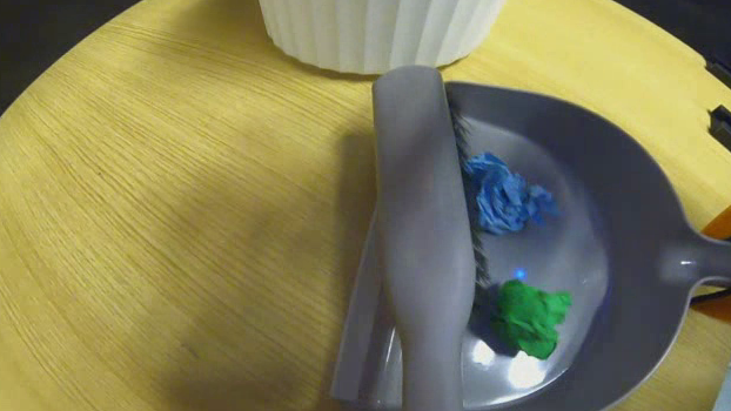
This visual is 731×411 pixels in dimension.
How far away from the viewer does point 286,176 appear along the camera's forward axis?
0.234 m

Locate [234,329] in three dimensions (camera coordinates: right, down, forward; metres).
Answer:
(-0.077, 0.076, 0.195)

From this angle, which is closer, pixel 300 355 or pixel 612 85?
pixel 300 355

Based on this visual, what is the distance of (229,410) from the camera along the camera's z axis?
6.81 inches

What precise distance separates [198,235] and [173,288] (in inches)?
1.57

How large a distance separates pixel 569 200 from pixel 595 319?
9.0 centimetres

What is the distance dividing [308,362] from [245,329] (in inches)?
1.66

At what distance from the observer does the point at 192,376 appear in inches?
7.17

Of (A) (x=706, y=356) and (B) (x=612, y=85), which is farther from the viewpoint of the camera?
(B) (x=612, y=85)

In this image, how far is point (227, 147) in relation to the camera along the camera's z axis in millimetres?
246

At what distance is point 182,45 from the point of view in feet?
0.996

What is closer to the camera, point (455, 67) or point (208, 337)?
point (208, 337)

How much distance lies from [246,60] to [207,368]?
0.261m

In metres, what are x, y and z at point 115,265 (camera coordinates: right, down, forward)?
(-0.173, 0.037, 0.213)

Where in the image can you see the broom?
(422, 235)

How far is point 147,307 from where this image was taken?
20.1 cm

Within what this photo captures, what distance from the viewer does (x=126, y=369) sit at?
18.3cm

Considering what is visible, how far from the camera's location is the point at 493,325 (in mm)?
176
